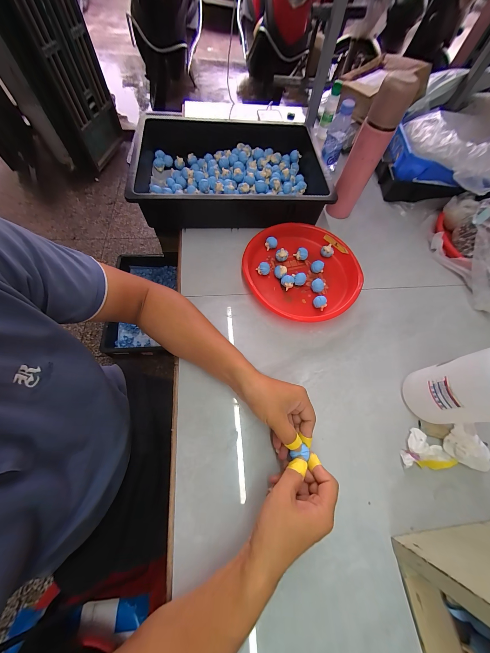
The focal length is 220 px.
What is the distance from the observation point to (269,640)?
0.913 ft

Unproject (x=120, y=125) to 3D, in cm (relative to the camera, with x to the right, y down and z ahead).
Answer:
(-98.4, -158.6, 175.9)

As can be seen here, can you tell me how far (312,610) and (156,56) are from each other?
8.929ft

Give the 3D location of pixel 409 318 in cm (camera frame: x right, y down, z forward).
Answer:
(35.7, -1.7, 48.3)

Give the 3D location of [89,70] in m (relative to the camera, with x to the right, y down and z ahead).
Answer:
(-0.915, -1.507, 1.314)

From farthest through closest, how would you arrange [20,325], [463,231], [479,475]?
1. [463,231]
2. [479,475]
3. [20,325]

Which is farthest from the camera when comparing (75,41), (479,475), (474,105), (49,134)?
(49,134)

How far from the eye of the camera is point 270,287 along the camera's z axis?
1.600 ft

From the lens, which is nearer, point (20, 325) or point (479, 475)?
point (20, 325)

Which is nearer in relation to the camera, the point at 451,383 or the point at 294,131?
the point at 451,383

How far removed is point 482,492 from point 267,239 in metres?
0.591

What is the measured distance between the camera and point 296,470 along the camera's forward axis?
0.966 ft

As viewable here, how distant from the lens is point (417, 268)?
1.798ft

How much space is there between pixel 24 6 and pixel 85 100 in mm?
391

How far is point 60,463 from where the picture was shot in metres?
0.291

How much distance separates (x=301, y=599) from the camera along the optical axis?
29.3cm

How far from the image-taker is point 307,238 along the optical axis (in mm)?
541

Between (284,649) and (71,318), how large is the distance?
1.627 feet

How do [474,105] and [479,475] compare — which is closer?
[479,475]

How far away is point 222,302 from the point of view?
0.466 m

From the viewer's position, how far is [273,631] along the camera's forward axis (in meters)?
0.281

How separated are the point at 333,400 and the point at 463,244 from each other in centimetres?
50.8

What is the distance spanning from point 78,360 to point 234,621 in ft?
1.110
